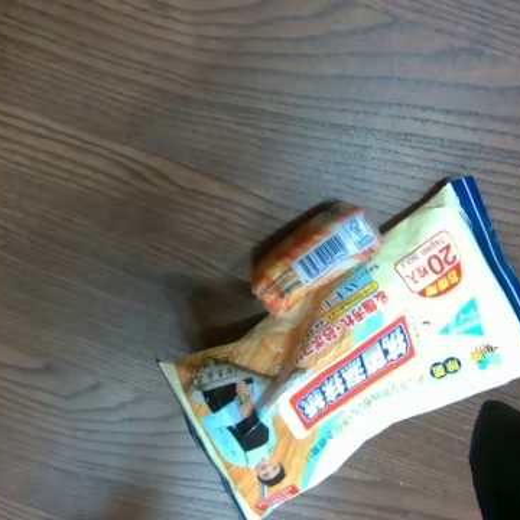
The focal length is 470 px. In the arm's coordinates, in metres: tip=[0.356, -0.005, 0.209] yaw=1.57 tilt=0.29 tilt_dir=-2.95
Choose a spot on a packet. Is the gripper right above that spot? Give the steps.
Packet: at (409, 332)
Where the gripper would land: (235, 254)
Offset right in the image: about 0.106 m
Offset up in the image: about -0.041 m
Image right, in the arm's axes = (cos(yaw), sin(yaw)) = (cos(1.57), sin(1.57)) = (0.001, 1.000)
Image up, in the arm's axes = (-sin(yaw), cos(yaw)) = (-1.000, 0.001)
Move = offset right * image right + offset up * image up = 0.106 * (0.001, 1.000) + (-0.041) * (-1.000, 0.001) = (0.041, 0.106) m
New position = tip + move = (0.356, -0.005) + (0.041, 0.106) = (0.397, 0.101) m
Length of the move = sqrt(0.041^2 + 0.106^2) = 0.114 m
Lined up (within 0.02 m)? 0.114 >= 0.02, so no
